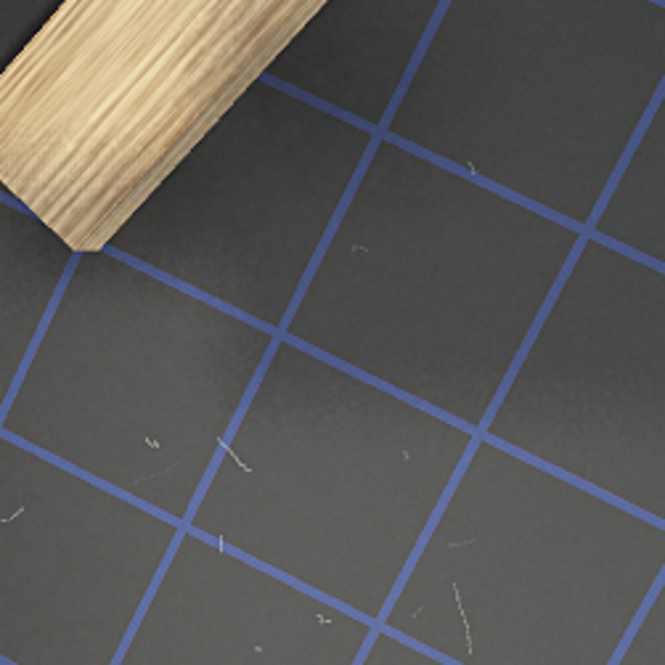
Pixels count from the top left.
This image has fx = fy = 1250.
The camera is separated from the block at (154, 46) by 25.9 centimeters.
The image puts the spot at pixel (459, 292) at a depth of 28.8 centimeters.
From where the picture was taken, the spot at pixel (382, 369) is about 28.9 centimeters away.
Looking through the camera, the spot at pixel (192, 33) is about 25.9 centimeters away.
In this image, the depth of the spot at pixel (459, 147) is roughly 28.6 centimeters.
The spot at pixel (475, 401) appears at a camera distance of 28.9 centimeters.
